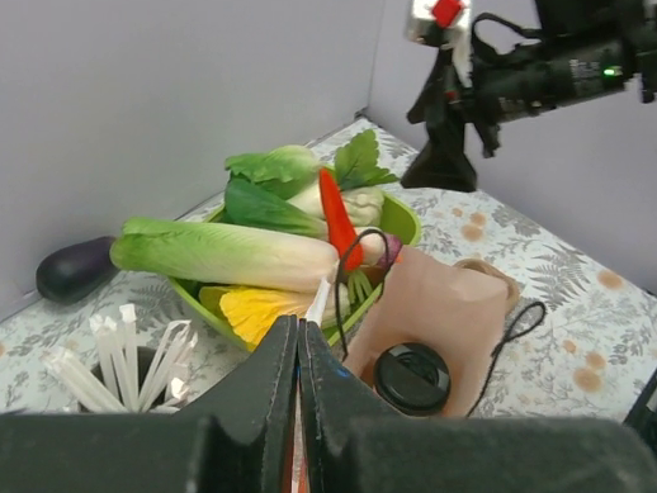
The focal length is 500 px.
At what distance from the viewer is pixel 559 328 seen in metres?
0.783

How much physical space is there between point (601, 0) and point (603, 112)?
0.502m

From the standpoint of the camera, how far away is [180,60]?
709mm

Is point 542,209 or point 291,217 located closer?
point 291,217

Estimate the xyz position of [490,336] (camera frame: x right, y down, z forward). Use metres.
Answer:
(0.161, 0.090, 0.500)

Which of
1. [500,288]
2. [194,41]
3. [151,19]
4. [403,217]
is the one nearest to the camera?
[500,288]

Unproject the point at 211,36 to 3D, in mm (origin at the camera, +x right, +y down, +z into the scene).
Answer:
(-171, -306, 727)

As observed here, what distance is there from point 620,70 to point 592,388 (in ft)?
1.651

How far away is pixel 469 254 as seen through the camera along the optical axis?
34.24 inches

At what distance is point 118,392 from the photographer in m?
0.524

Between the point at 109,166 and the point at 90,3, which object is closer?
the point at 90,3

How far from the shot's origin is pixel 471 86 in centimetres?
42.1

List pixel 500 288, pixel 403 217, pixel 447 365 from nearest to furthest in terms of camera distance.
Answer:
1. pixel 500 288
2. pixel 447 365
3. pixel 403 217

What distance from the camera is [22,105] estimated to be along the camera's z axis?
577mm

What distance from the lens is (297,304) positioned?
0.654m

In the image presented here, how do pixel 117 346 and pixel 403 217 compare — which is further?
pixel 403 217

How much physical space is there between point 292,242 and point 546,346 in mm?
421

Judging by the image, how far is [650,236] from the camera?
845mm

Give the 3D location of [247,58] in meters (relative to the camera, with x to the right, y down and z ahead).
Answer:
(-0.129, -0.300, 0.803)

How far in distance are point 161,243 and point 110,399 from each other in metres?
0.215

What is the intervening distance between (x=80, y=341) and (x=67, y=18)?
0.421 meters

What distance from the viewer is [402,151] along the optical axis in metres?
1.044

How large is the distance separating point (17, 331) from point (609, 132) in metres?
0.951
